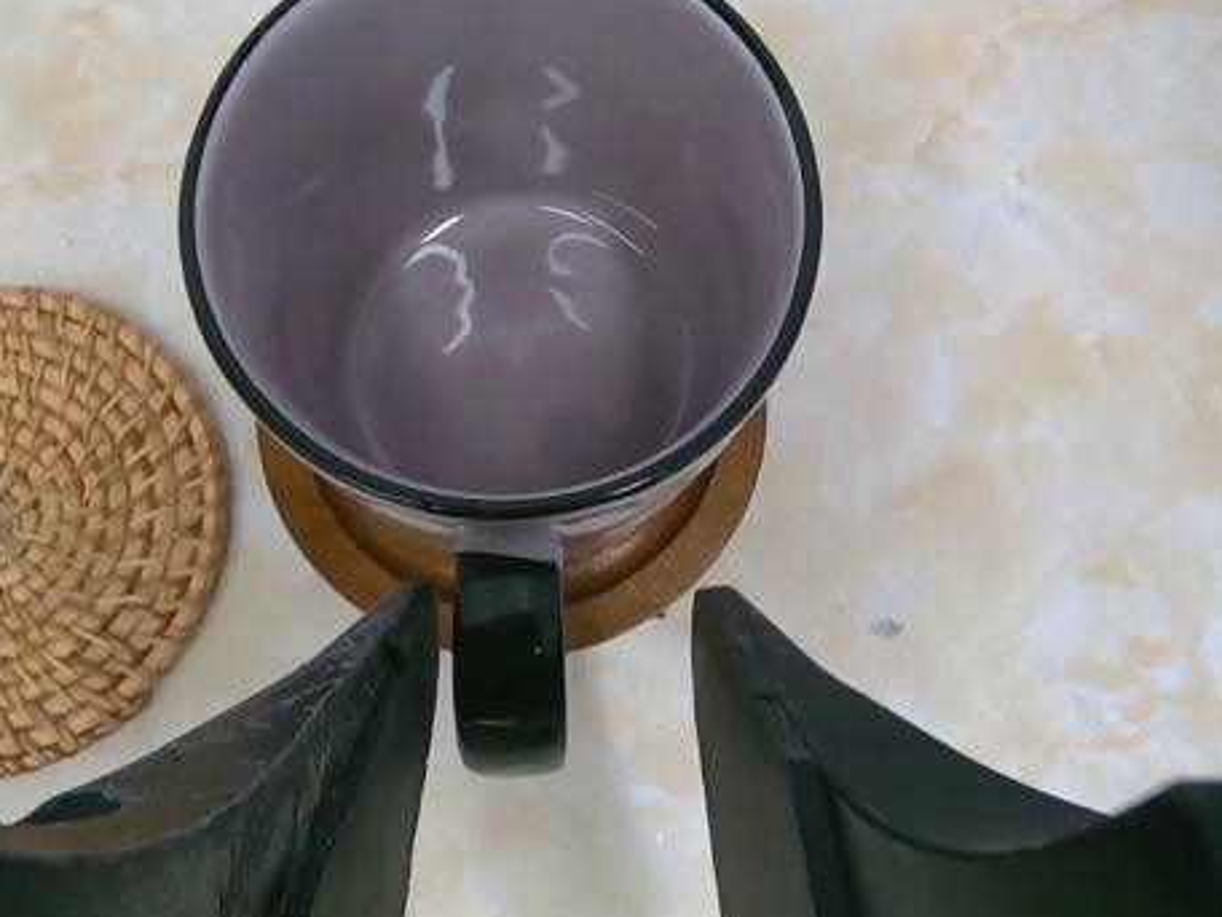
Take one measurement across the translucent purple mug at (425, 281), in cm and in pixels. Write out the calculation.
Actual span ≈ 8.2 cm
Edges: (190, 150), (719, 446)
Apparent span = √((719 − 190)² + (446 − 150)²) = 606 px
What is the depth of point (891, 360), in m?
0.242
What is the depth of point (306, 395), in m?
0.169
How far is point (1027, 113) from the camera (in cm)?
25.6
